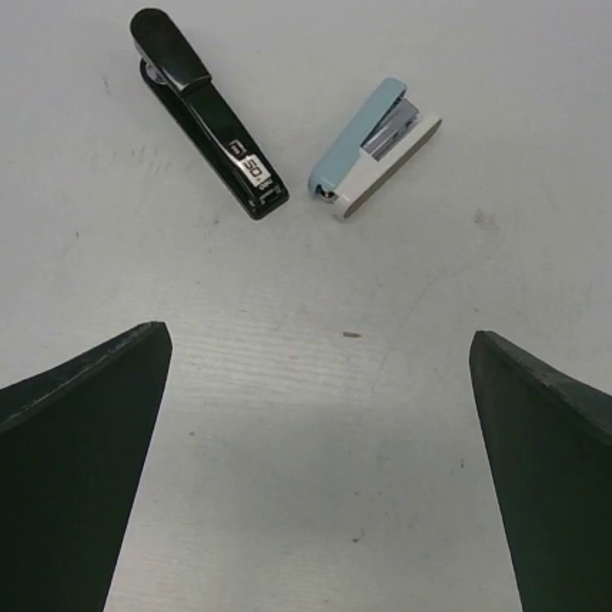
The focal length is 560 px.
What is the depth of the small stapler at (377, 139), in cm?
40.3
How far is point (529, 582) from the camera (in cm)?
10.5
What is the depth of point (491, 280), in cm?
40.2
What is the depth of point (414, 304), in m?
0.394
